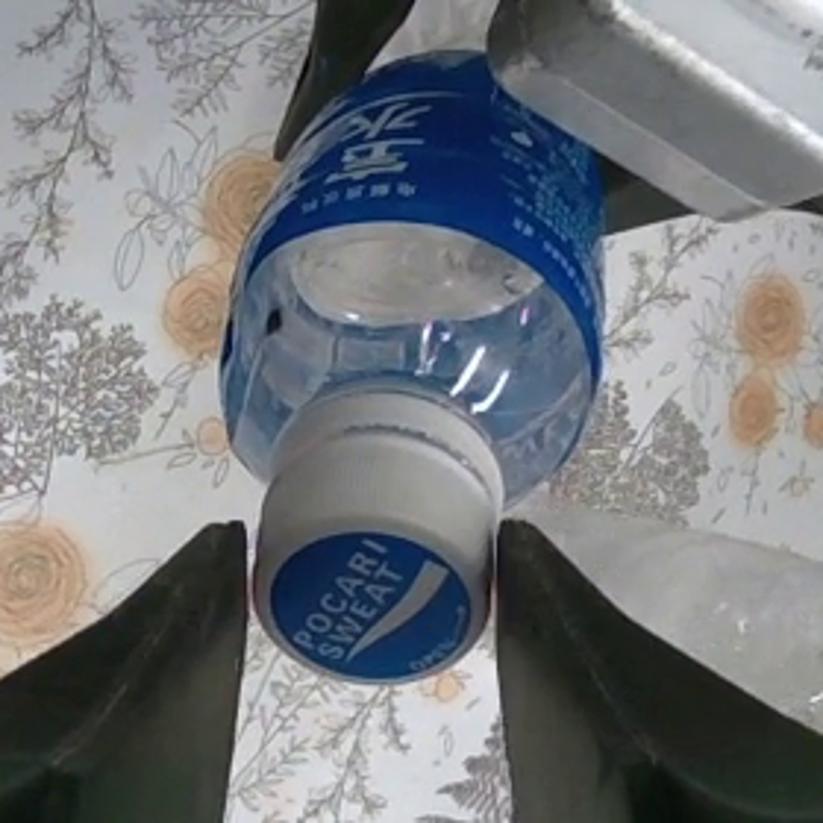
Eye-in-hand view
width across the blue-labelled bottle: 6.1cm
depth at the blue-labelled bottle: 16.9cm
